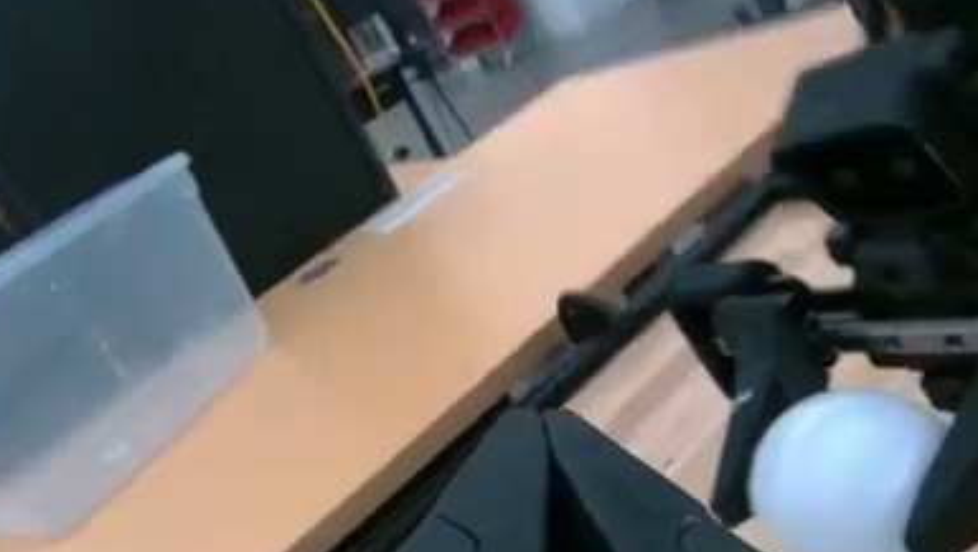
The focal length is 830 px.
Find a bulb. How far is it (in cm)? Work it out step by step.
Position in the image: (839, 471)
Edge pixels: (750, 497), (915, 497)
Apparent size = 915 - 750 = 165 px
Actual size: about 4.6 cm
Depth = focal length * actual size / apparent size = 830 * 4.6 / 165 = 23.1 cm
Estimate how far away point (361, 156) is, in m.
1.449
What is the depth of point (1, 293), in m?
0.880
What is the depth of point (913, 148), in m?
0.250
